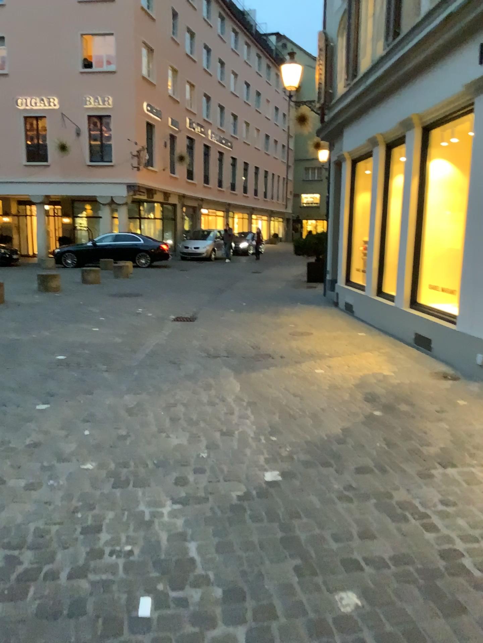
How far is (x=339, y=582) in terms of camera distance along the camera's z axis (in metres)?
2.01

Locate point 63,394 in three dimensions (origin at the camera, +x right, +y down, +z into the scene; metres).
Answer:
(-1.44, 0.65, 4.32)

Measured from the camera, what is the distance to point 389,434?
11.4 feet

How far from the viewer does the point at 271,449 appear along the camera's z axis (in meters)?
3.25

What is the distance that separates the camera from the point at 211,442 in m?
3.37

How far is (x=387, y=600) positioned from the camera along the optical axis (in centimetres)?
191

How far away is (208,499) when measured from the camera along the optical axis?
8.65ft

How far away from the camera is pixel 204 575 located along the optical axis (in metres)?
2.06

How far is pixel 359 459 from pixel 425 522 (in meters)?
0.69

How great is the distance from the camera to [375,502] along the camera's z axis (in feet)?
8.54

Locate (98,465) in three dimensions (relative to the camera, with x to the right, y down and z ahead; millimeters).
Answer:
(-816, 863, 3049)

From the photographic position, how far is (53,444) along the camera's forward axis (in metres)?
3.34

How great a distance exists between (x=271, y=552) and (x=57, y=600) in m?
0.84

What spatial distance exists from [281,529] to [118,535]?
2.37 feet

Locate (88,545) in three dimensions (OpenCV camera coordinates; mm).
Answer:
(-647, 981, 2258)
